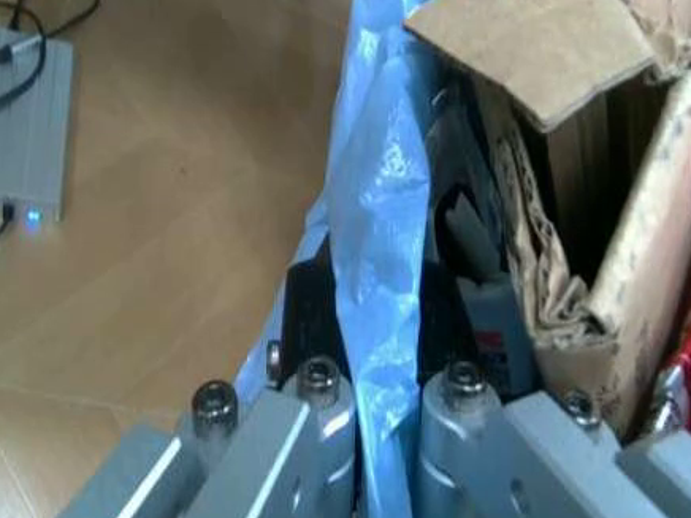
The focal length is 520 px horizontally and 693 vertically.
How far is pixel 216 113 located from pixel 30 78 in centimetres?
32.4

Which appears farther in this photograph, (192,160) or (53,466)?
(192,160)

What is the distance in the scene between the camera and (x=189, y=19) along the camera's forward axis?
103.9 cm

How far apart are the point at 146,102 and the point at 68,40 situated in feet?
0.514

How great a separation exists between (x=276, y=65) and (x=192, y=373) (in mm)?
552

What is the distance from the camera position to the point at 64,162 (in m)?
0.818

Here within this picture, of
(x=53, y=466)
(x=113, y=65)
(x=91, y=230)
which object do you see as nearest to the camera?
(x=53, y=466)

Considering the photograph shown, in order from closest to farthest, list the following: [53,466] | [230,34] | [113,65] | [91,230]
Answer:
[53,466] → [91,230] → [113,65] → [230,34]

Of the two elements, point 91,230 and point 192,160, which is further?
point 192,160

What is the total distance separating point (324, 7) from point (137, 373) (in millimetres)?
807

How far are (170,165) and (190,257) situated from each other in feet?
0.457

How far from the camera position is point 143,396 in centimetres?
76.2

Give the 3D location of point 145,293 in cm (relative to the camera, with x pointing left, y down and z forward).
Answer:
(32.7, 4.3, 81.4)

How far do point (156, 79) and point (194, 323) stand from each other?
1.228 ft

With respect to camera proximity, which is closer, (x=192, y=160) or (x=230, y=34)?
(x=192, y=160)

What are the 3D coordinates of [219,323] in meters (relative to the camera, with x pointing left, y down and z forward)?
(0.214, 0.082, 0.855)

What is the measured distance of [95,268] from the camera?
0.790 m

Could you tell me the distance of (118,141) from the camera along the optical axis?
34.48 inches

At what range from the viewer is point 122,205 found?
843 millimetres

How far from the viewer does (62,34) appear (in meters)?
0.892

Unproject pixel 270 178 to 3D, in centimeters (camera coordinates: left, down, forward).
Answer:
(15.0, -11.9, 100.0)

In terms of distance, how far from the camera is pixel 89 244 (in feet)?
2.612

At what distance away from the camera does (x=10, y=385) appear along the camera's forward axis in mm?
684
